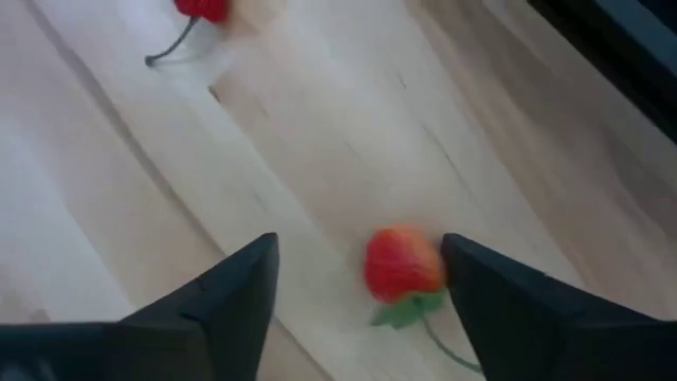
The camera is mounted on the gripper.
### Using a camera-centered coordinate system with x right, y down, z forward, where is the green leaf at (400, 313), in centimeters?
(2.1, 4.3, 11.7)

